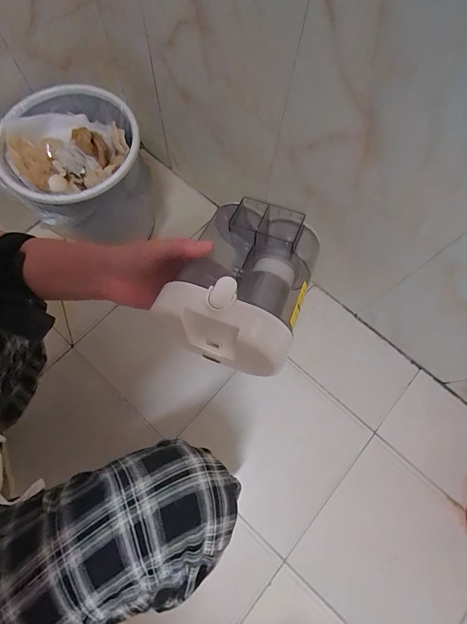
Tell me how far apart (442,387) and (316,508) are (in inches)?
14.78

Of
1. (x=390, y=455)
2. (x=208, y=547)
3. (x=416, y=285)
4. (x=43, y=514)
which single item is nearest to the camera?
(x=208, y=547)

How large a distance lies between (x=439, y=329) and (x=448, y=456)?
31.4 centimetres

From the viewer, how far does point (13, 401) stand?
1.838 feet

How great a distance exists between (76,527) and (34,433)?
1.555 feet

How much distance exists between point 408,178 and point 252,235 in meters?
0.271

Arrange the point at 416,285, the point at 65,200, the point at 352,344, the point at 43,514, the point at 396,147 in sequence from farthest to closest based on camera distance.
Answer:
the point at 352,344, the point at 416,285, the point at 65,200, the point at 396,147, the point at 43,514

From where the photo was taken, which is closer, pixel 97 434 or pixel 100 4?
pixel 100 4

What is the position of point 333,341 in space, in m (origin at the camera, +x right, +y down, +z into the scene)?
(0.251, 0.074, 0.826)

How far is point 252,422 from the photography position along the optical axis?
692mm

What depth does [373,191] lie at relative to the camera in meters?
0.482

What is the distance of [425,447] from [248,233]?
71.7 cm

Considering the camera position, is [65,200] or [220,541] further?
[65,200]

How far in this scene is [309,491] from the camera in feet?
2.150

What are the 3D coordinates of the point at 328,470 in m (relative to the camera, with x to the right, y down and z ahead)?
(0.195, 0.324, 0.668)

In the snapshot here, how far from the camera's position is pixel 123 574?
269 mm

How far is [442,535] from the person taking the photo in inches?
23.86

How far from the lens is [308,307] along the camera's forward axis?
2.718ft

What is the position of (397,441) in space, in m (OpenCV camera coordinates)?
(0.384, 0.304, 0.766)

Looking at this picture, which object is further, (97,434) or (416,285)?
(97,434)

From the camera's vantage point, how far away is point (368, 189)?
1.593ft

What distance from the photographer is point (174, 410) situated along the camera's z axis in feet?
2.295

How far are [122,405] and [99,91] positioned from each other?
1.940 ft
